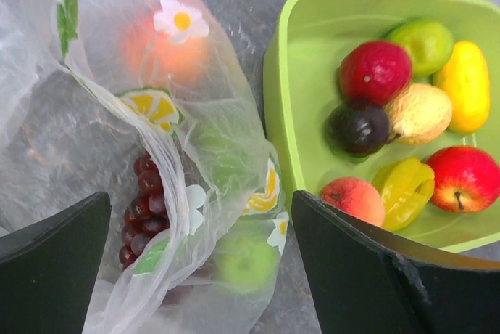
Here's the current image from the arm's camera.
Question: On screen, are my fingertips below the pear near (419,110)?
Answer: Yes.

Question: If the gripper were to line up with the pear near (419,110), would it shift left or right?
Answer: Right, judging by the image.

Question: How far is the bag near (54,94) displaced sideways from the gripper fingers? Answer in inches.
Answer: 5.4 inches left or so.

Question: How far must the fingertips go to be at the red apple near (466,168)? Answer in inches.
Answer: Looks like 14.1 inches.

